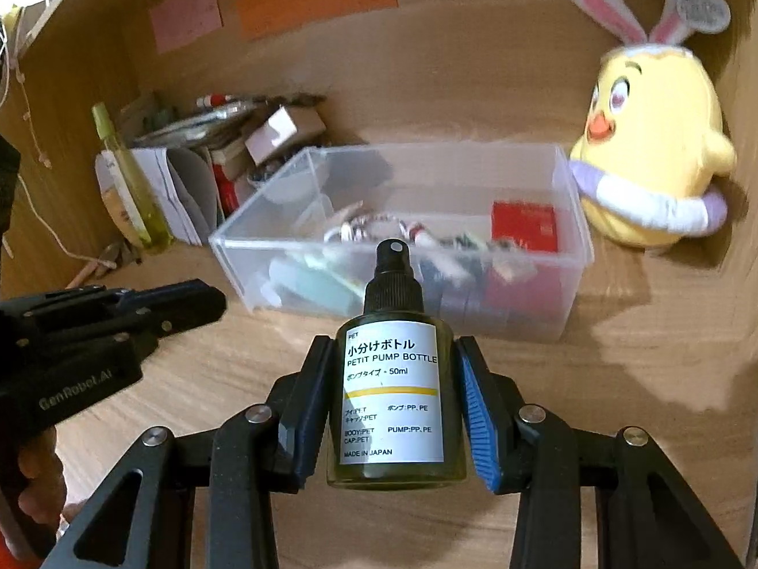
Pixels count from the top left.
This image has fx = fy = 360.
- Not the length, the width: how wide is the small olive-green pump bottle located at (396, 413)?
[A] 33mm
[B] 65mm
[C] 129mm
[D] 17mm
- A
